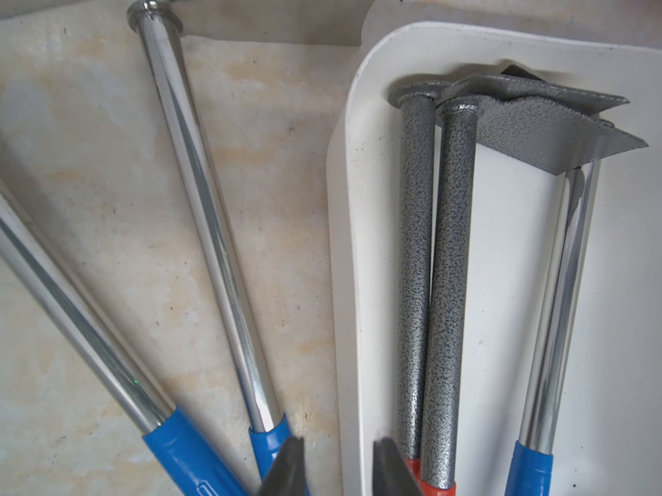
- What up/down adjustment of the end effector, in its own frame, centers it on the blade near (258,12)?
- Up by 120 mm
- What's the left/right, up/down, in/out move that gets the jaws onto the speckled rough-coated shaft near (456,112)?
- Right by 85 mm; up by 69 mm; forward by 164 mm
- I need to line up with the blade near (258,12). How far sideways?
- Left by 39 mm
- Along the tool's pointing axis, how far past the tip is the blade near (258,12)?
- About 167 mm
